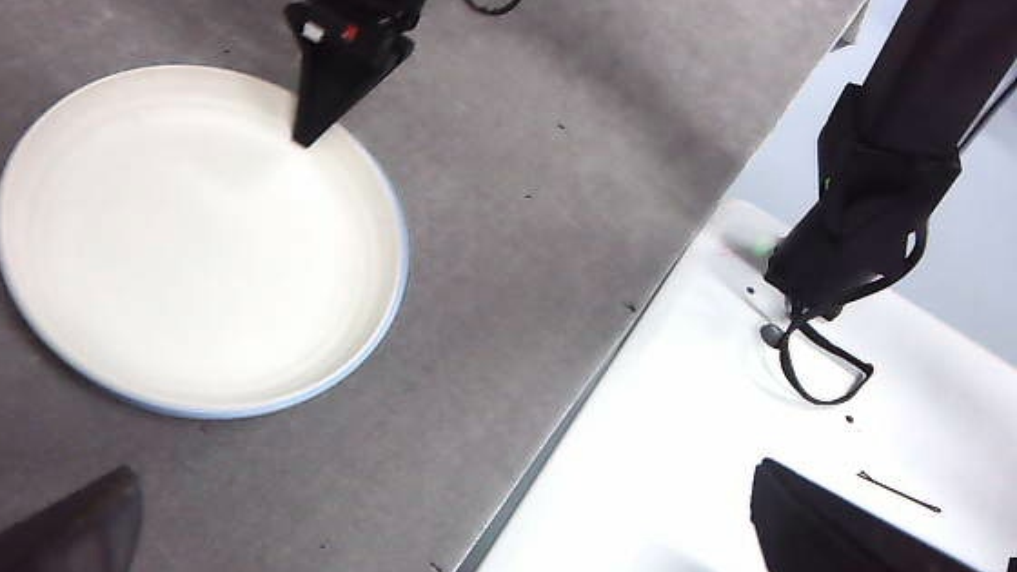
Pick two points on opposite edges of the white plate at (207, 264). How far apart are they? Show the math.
Actual size ≈ 23.5 cm
Edges: (30, 131), (369, 353)
Apparent size = sqrt((369 - 30)^2 + (353 - 131)^2) = 405 px
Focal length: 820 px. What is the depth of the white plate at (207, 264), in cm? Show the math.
Depth = focal length * actual size / apparent size = 820 * 23.5 / 405 = 47.6 cm
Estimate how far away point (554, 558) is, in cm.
44.3
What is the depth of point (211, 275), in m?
0.48
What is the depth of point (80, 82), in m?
0.54
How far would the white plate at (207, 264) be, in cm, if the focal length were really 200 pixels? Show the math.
Depth = focal length * actual size / apparent size = 200 * 23.5 / 405 = 11.6 cm
